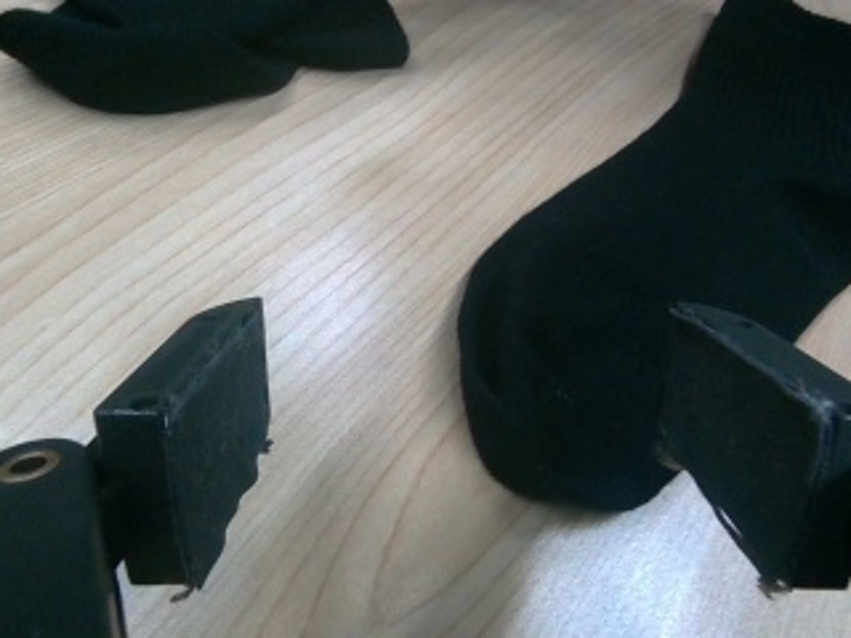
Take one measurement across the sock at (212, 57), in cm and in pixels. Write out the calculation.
Actual size ~ 12.0 cm
Opposite edges: (14, 57), (405, 57)
Size in pixels = 405 - 14 = 391 px
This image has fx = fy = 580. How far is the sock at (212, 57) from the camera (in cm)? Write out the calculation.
Depth = focal length * actual size / size in pixels = 580 * 12.0 / 391 = 17.8 cm
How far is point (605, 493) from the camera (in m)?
0.12
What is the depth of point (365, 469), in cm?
12.3
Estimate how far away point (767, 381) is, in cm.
7.3
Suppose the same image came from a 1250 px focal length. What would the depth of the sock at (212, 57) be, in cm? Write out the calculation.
Depth = focal length * actual size / size in pixels = 1250 * 12.0 / 391 = 38.4 cm
